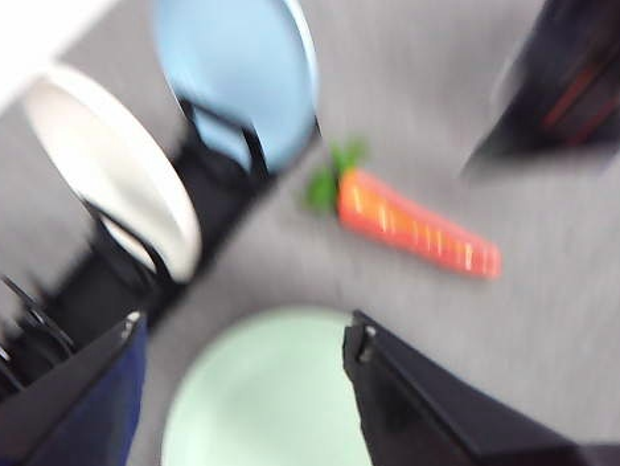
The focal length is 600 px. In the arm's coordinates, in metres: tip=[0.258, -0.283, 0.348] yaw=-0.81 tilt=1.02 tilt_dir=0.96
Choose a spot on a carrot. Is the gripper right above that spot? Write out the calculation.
Carrot: at (372, 209)
Going straight down, the gripper lands: below the image
Error right in the image ≈ 0.012 m
Error up in the image ≈ 0.249 m
Image right, in the arm's axes = (cos(yaw), sin(yaw)) = (cos(-0.81), sin(-0.81)) = (0.689, -0.724)
Image up, in the arm's axes = (-sin(yaw), cos(yaw)) = (0.724, 0.689)
Move = error right * image right + error up * image up = 0.012 * (0.689, -0.724) + 0.249 * (0.724, 0.689) = (0.189, 0.163) m
New position = tip + move = (0.258, -0.283) + (0.189, 0.163) = (0.447, -0.120) m
Length of the move = sqrt(0.189^2 + 0.163^2) = 0.250 m
Lined up (within 0.02 m)? 0.250 >= 0.02, so no
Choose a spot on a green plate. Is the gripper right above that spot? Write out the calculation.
Green plate: at (262, 449)
Going straight down, the gripper lands: below the image
Error right in the image ≈ -0.101 m
Error up in the image ≈ 0.070 m
Image right, in the arm's axes = (cos(yaw), sin(yaw)) = (cos(-0.81), sin(-0.81)) = (0.689, -0.724)
Image up, in the arm's axes = (-sin(yaw), cos(yaw)) = (0.724, 0.689)
Move = error right * image right + error up * image up = -0.101 * (0.689, -0.724) + 0.070 * (0.724, 0.689) = (-0.019, 0.121) m
New position = tip + move = (0.258, -0.283) + (-0.019, 0.121) = (0.239, -0.162) m
Length of the move = sqrt((-0.019)^2 + 0.121^2) = 0.122 m
Lined up (within 0.02 m)? 0.122 >= 0.02, so no
